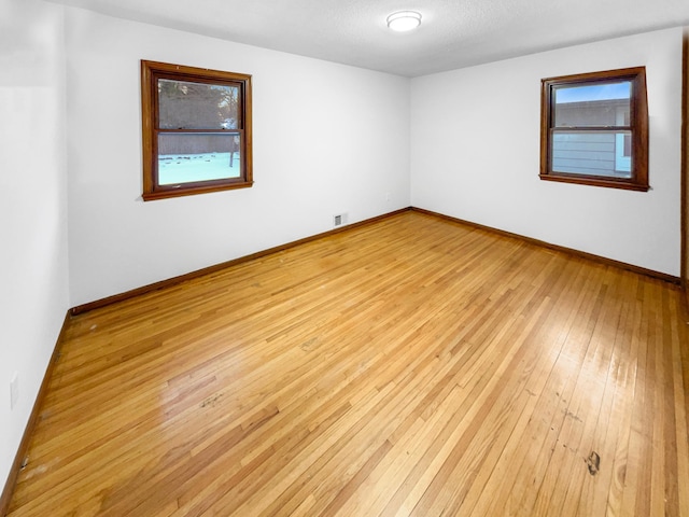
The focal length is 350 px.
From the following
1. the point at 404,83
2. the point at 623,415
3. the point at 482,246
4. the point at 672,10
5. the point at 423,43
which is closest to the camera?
the point at 623,415

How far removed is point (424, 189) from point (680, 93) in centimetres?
351

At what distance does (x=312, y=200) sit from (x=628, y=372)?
151 inches

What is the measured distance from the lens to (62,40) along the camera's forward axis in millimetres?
2672

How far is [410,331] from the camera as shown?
2.68 metres

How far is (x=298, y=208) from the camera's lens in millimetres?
4754

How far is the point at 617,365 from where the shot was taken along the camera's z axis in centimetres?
226

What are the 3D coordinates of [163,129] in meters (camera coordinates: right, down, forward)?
(-1.72, -1.22, 3.34)

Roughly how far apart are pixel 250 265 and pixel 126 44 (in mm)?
2339

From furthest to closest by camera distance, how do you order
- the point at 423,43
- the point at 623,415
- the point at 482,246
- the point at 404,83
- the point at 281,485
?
the point at 404,83, the point at 482,246, the point at 423,43, the point at 623,415, the point at 281,485

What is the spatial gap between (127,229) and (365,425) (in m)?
2.77

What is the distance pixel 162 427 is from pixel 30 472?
512 mm

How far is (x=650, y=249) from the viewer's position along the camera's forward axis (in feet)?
12.3

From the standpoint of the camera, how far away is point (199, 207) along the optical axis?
3711 mm

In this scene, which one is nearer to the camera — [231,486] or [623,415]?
[231,486]

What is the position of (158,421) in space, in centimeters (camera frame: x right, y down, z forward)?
(-97, 85, 183)

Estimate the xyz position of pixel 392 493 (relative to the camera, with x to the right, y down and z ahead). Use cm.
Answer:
(19, 96, 143)

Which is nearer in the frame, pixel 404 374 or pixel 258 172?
pixel 404 374

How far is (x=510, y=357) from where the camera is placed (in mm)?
2352

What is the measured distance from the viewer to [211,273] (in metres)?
3.89

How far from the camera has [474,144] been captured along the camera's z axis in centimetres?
543

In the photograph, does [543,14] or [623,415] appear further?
[543,14]

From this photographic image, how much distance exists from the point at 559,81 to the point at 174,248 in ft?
15.9
